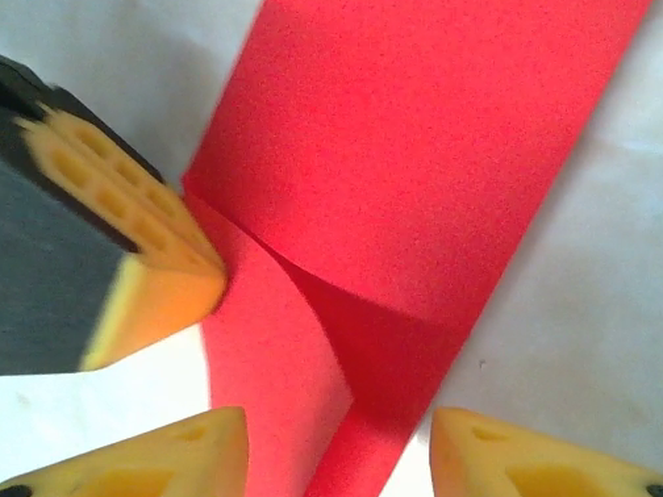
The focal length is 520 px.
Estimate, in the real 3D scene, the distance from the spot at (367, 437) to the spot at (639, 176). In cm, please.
About 8.8 centimetres.
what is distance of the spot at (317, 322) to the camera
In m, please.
About 0.140 metres.
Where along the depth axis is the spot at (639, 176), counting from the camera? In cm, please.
About 10.7 centimetres.
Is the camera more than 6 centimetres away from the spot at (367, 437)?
Yes.
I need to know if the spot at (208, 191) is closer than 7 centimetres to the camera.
No.
